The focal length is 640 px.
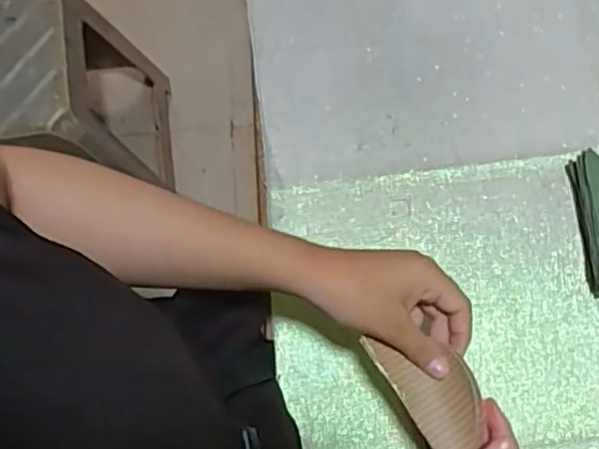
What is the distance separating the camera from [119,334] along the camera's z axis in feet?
0.865

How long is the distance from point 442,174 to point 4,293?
421 millimetres

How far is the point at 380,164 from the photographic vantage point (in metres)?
0.600

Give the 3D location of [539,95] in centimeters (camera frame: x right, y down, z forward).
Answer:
(22.9, -12.3, 59.2)

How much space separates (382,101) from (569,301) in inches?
10.02

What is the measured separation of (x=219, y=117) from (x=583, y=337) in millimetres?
1080

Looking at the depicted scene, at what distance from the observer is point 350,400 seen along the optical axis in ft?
1.777

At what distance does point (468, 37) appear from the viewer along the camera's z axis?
621 mm

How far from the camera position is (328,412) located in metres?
0.541

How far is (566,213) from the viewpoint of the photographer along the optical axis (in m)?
0.554

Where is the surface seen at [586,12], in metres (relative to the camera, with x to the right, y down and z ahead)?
(0.279, -0.206, 0.605)

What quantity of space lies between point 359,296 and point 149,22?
4.124 feet

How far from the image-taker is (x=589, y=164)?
1.685 feet

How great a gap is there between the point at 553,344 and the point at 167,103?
1.132m

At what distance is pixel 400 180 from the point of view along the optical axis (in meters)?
0.589

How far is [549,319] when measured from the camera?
0.532 m

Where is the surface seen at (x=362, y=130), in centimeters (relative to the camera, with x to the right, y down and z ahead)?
(6.2, -8.6, 60.9)

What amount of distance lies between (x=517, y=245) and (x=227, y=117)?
1.000 meters
